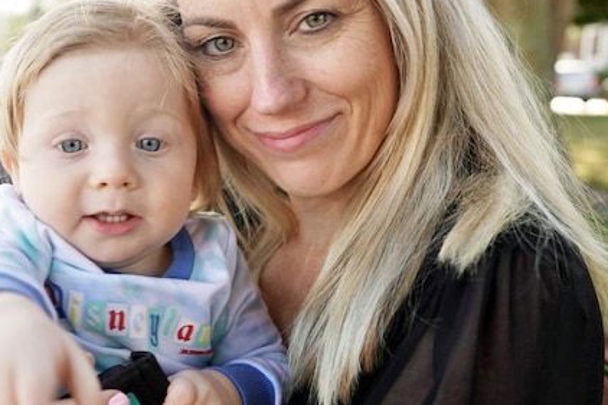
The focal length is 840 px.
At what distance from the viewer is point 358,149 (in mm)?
1684

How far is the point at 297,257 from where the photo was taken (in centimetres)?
199

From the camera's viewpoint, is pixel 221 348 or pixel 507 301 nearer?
pixel 507 301

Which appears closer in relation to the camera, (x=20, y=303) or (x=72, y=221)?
(x=20, y=303)

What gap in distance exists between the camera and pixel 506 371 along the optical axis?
4.00 ft

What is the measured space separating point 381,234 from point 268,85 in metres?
0.35

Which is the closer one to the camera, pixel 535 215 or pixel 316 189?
pixel 535 215

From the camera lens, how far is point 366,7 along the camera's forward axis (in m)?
1.60

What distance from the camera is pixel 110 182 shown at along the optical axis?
57.7 inches

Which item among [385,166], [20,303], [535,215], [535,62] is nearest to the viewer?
[20,303]

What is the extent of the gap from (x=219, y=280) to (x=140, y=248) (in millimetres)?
183

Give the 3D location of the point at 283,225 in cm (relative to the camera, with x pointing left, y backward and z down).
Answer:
(5, -206, 6)

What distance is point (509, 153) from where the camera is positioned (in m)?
1.54

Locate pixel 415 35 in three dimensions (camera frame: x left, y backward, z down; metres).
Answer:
(-0.20, -1.57, -0.31)

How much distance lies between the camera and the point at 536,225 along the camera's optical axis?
139cm

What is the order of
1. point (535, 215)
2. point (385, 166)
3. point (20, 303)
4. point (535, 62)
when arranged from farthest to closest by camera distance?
point (535, 62), point (385, 166), point (535, 215), point (20, 303)

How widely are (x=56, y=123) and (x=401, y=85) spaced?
0.66 metres

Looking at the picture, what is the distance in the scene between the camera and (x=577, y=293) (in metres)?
1.31

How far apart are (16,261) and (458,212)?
2.45 ft

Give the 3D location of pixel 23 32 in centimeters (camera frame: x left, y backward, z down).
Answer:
(55, -161, -34)

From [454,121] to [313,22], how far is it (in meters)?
0.33

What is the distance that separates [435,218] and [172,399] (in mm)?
554

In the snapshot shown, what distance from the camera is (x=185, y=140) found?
1.61 metres
